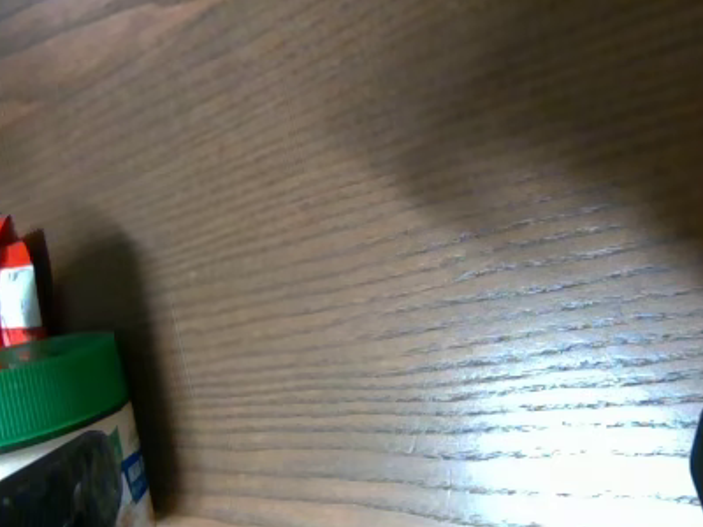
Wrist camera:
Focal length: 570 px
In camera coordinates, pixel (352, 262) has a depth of 16.4 cm.
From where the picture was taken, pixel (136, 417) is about 22.5 cm away.
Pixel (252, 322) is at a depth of 18.7 cm.
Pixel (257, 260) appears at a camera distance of 18.2 cm.
